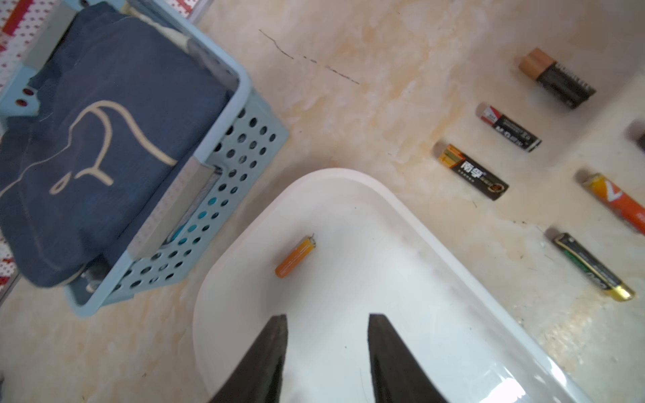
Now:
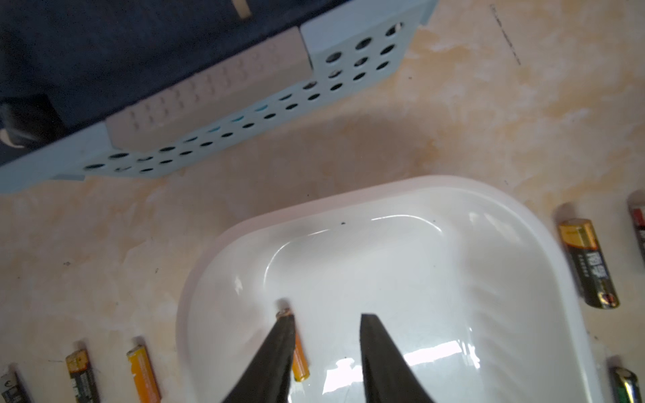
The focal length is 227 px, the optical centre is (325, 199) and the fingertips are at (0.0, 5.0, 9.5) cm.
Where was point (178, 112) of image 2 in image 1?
[155, 224]
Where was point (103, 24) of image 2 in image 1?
[115, 204]
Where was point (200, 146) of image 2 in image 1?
[193, 244]
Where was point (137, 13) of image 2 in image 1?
[127, 191]
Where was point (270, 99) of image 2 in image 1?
[213, 192]
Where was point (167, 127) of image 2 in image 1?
[154, 234]
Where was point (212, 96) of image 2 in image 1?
[167, 207]
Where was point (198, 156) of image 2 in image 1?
[197, 252]
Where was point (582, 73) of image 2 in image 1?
[398, 64]
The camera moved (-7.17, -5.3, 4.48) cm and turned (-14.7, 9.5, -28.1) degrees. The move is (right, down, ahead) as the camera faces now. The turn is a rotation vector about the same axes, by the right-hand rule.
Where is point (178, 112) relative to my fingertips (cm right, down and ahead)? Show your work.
Same point in image 1: (155, 224)
Lens distortion: small
Without the rotation = (155, 224) rotated by (14.7, -9.5, 28.1) degrees = (102, 54)
Parallax in x = 102 - 178 = -76 px
Pixels from centre = 102 - 325 = -223 px
Depth = (focal length * move right - pixels from centre * move ahead) / parallax = (227 * (-7.17) - (-223) * 4.48) / (-76) = (-1627.59 - (-999.04)) / (-76) = -628.55 / (-76) = 8.3 cm
Right of the camera: about -5.4 cm
Down from the camera: about -3.0 cm
From the fingertips = (right, down, depth) - fingertips = (-5.4, -3.0, 8.3) - (0.0, 5.0, 9.5) = (-5.4, -8.0, -1.2) cm
Would closing now pinch that exact spot? no
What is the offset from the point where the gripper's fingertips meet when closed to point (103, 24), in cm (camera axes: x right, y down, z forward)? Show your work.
Same point in image 1: (115, 204)
Lens distortion: small
Without the rotation = (115, 204) rotated by (14.7, -9.5, 28.1) degrees = (52, -3)
Parallax in x = 52 - 103 = -51 px
Pixels from centre = 52 - 325 = -273 px
Depth = (focal length * move right - pixels from centre * move ahead) / parallax = (227 * (-7.17) - (-273) * 4.48) / (-51) = (-1627.59 - (-1223.04)) / (-51) = -404.55 / (-51) = 7.9 cm
Right of the camera: about -7.8 cm
Down from the camera: about -5.7 cm
From the fingertips = (right, down, depth) - fingertips = (-7.8, -5.7, 7.9) - (0.0, 5.0, 9.5) = (-7.8, -10.7, -1.6) cm
Would closing now pinch that exact spot? no
